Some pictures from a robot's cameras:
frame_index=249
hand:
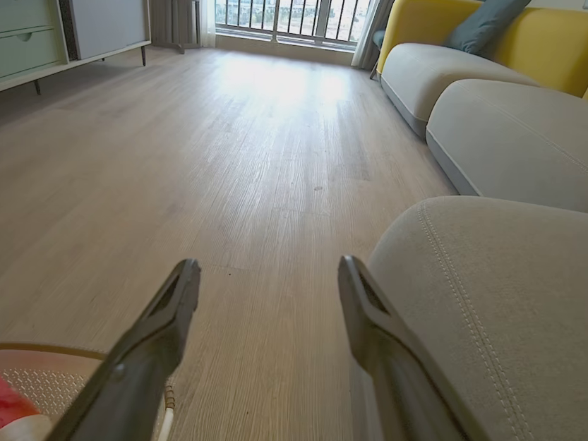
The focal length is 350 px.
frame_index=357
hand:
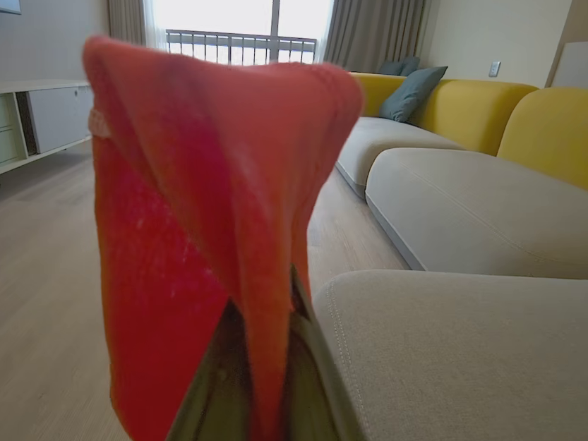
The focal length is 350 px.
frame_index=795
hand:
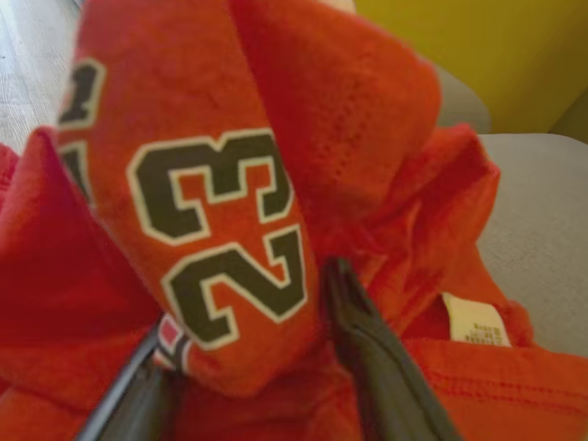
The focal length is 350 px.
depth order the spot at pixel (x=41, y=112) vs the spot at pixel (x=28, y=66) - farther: the spot at pixel (x=28, y=66)
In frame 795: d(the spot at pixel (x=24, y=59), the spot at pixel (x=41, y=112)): 0.32m
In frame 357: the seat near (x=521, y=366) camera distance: 0.37m
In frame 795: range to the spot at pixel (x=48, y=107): 0.80m
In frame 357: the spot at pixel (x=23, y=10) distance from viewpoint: 1.99m
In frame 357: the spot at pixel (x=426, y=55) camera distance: 3.30m
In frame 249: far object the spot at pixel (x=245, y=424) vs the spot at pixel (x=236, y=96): the spot at pixel (x=236, y=96)
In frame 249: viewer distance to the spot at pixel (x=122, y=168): 1.16m
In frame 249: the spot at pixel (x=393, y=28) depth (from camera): 2.57m
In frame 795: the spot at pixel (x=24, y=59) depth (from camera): 0.92m
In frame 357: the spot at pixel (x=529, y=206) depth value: 0.94m
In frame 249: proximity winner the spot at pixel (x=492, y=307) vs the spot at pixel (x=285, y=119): the spot at pixel (x=492, y=307)
